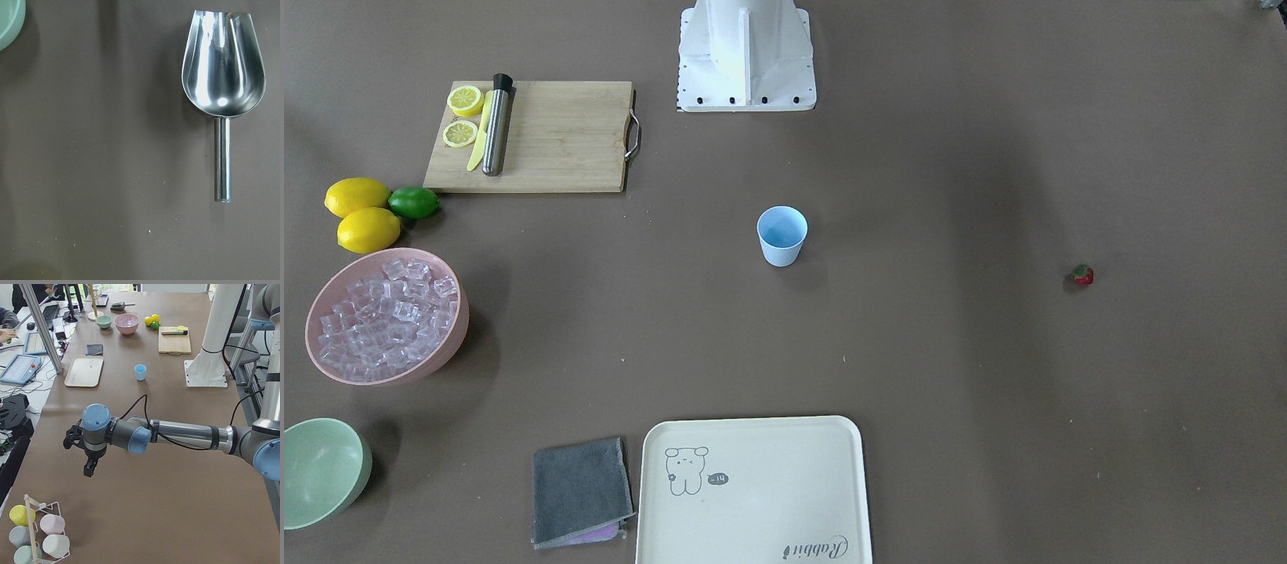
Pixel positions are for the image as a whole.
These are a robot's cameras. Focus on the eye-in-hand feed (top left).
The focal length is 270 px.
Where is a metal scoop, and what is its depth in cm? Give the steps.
Location: (225, 69)
Opposite edges: (217, 200), (227, 13)
Size in the image = √((227 − 217)² + (200 − 13)²) = 187 px
True size ≈ 23.0 cm
Depth = focal length × true size ÷ size in the image = 270 × 23.0 ÷ 187 = 33.2 cm
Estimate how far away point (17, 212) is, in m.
0.341
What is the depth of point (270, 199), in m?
0.348
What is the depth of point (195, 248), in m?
0.345
